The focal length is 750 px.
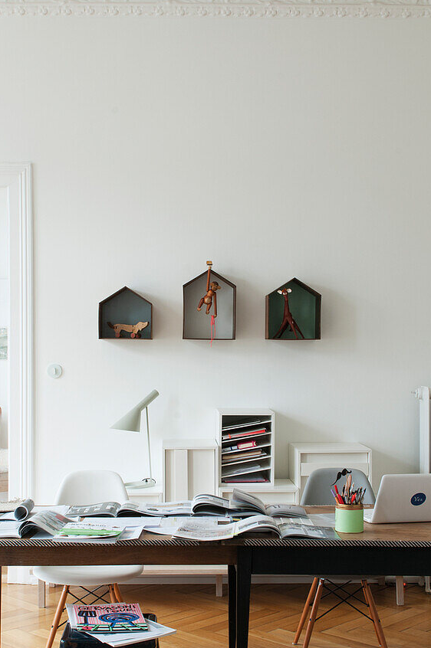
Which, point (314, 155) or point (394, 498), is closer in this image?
point (394, 498)

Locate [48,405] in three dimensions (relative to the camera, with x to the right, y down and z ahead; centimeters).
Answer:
(-105, 51, 470)

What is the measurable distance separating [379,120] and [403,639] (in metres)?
3.08

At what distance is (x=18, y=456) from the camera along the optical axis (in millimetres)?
4672

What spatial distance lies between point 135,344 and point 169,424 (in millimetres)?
551

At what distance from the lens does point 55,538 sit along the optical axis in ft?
8.76

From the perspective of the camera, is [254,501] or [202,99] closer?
[254,501]

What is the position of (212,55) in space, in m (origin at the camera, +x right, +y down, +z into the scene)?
(-0.02, -1.69, 4.80)

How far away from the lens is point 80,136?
476 cm

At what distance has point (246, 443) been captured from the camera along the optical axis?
14.8 ft

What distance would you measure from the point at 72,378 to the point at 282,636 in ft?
6.52

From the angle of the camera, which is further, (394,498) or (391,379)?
(391,379)

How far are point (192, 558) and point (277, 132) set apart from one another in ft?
9.85

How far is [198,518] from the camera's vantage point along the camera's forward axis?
9.74 feet

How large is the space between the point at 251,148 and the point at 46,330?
172 centimetres

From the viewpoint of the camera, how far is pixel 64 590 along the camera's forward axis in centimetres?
334

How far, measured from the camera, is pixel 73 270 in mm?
4734

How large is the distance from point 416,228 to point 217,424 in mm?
1772

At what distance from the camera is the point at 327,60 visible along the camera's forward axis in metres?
4.84

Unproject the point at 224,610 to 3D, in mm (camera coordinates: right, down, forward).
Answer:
(49, 1598, 4138)

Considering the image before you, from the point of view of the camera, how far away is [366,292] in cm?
481
